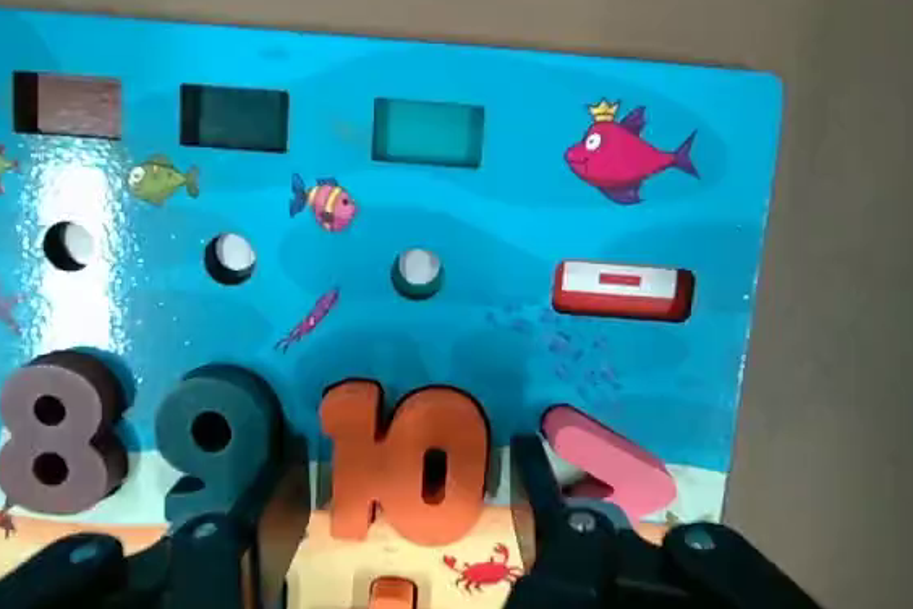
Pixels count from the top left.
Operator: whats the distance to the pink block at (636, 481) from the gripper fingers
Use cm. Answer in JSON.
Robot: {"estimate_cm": 5.5}
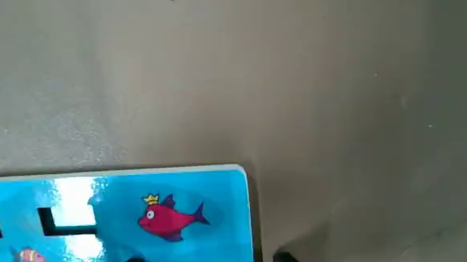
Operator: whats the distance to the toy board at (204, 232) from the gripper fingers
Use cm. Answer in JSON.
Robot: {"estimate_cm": 2.4}
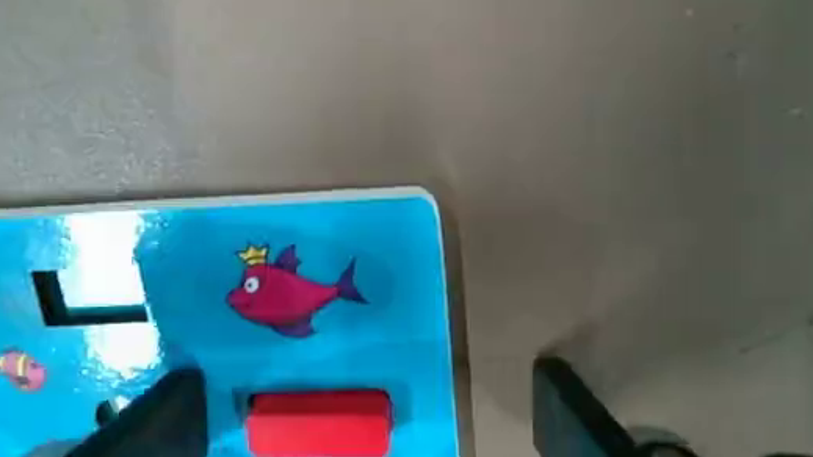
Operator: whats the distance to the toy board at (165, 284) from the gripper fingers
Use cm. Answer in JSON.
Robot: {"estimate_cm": 5.5}
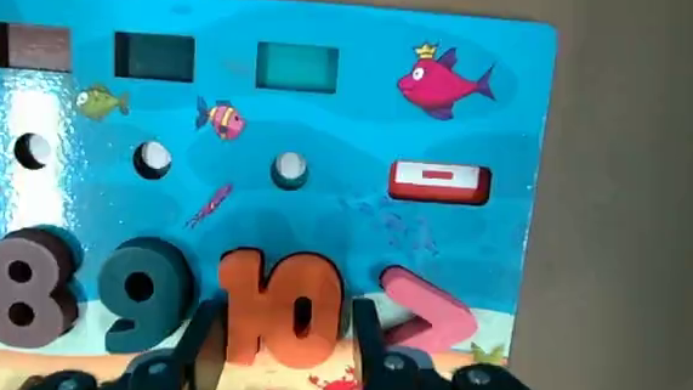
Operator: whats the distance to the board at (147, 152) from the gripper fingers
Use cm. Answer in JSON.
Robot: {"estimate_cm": 7.3}
